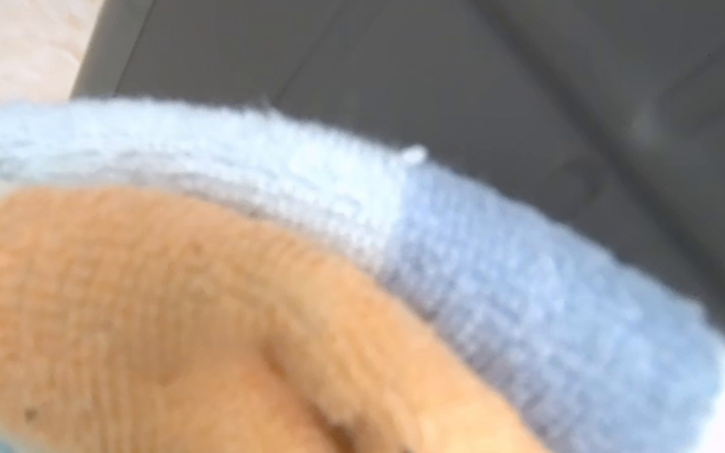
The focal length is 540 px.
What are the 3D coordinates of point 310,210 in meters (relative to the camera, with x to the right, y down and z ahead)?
(-0.006, -0.002, 0.062)

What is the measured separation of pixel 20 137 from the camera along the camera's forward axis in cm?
6.2

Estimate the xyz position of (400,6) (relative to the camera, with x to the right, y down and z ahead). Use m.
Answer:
(0.005, -0.029, 0.082)

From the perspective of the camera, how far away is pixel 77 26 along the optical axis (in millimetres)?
299

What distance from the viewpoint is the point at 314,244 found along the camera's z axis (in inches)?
2.40

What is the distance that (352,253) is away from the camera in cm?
6.2

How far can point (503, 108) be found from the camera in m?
0.078

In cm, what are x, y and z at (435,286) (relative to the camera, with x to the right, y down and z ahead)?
(0.8, 0.6, 6.2)

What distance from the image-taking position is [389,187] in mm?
64

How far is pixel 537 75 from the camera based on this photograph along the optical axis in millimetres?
75

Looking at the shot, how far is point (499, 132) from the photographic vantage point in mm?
78

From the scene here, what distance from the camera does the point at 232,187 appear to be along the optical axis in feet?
0.203
